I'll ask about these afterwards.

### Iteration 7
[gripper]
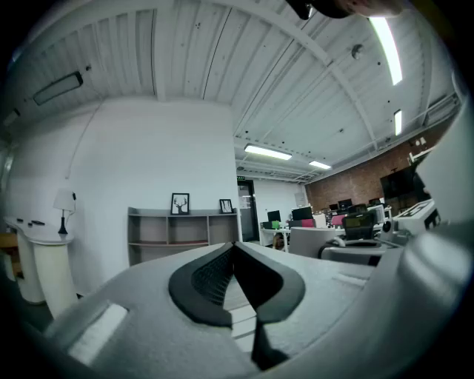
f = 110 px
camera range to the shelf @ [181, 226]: 0.86 m
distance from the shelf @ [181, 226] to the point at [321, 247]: 0.97 m
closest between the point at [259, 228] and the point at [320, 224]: the point at [320, 224]

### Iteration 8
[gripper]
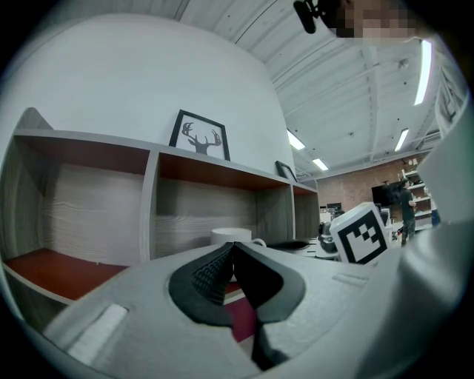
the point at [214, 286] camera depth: 0.07 m
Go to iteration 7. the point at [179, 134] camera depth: 1.10 m
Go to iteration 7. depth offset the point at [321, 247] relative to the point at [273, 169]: -3.85 m
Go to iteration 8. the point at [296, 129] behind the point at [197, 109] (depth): 1.92 m
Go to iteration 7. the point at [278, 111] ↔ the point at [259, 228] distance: 3.56 m
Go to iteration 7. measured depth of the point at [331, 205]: 3.78 m
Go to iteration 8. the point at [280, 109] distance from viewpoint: 0.72 m
